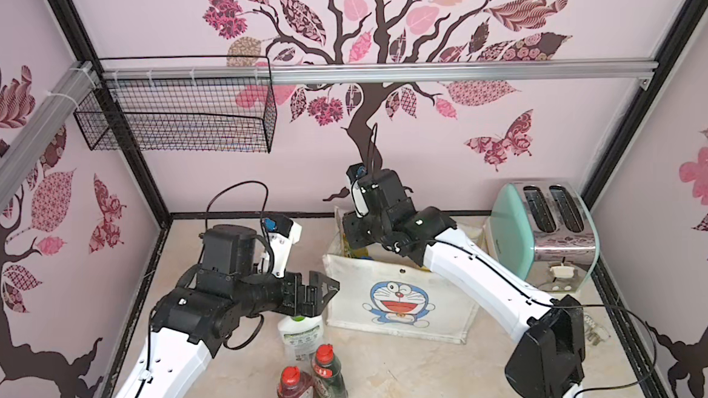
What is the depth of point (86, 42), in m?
0.877
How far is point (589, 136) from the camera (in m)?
1.139
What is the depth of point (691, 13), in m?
0.850
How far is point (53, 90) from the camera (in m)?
0.822
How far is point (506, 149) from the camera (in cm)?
116.1
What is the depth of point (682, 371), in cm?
91.7
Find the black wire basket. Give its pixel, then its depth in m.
(223, 103), 0.972 m
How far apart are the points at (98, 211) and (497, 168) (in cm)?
99.8
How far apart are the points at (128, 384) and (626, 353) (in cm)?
98.5
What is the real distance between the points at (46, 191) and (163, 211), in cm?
43.2
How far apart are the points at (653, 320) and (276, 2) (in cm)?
107.4
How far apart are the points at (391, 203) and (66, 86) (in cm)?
66.8
